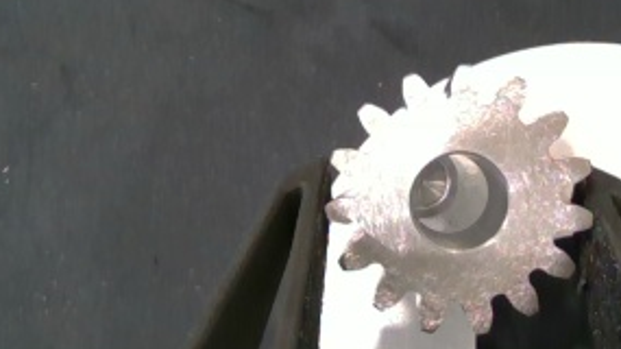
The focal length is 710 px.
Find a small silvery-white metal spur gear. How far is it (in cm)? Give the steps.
Position in the image: (439, 197)
Endpoints: (332, 202), (582, 207)
Apparent size = √((582 - 332)² + (207 - 202)²) = 250 px
True size ≈ 3.8 cm
Depth = focal length · true size / apparent size = 710 · 3.8 / 250 = 10.8 cm
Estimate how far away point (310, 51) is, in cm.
17.2
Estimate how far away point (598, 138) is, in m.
0.16
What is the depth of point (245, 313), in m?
0.09
